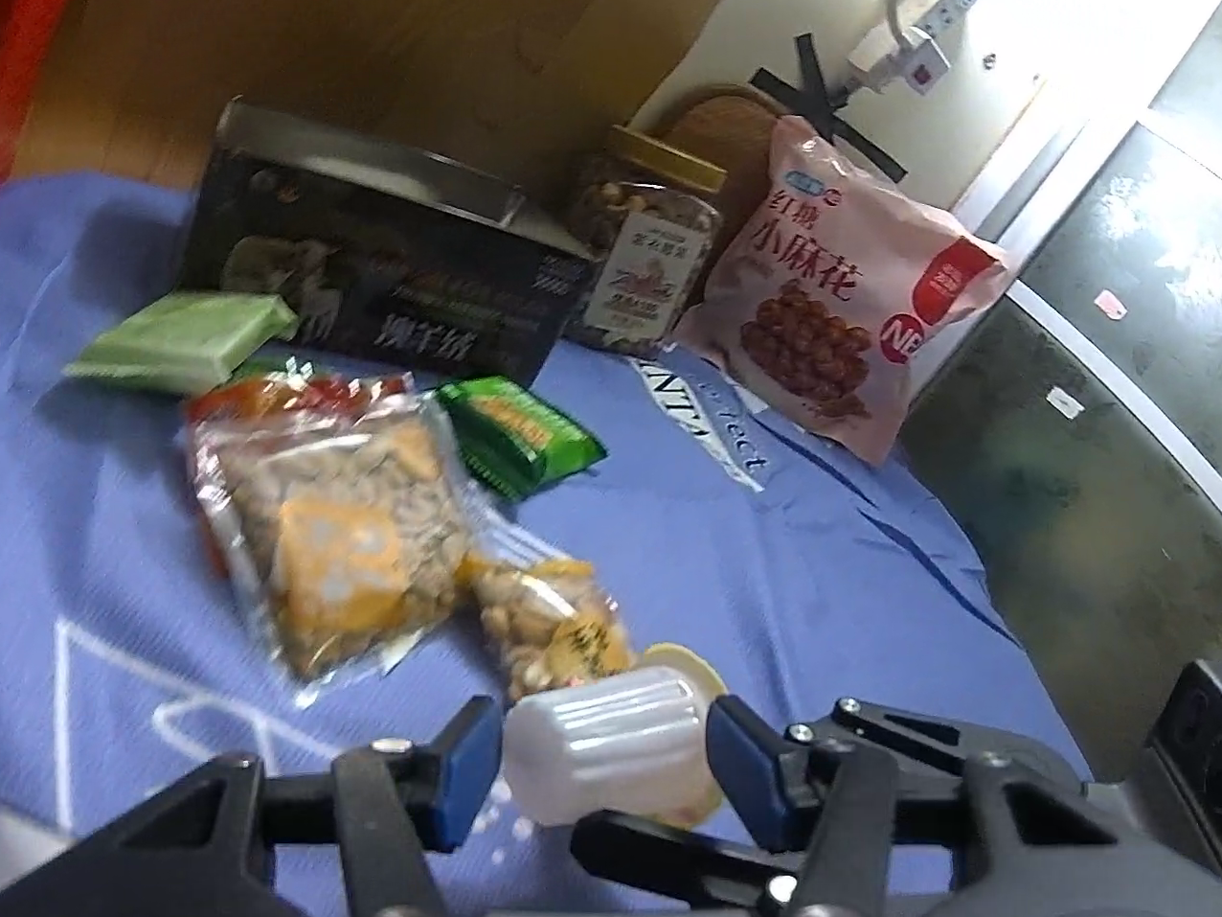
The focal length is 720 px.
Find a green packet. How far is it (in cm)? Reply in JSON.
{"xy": [518, 435], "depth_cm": 29.0}
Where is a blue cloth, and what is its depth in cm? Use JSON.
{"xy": [25, 464], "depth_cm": 16.3}
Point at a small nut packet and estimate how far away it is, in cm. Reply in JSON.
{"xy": [552, 631], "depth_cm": 22.4}
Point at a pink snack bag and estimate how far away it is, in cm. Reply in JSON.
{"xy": [839, 301], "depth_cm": 52.2}
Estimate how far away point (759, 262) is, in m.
0.535
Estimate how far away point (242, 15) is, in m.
0.287
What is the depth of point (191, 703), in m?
0.156
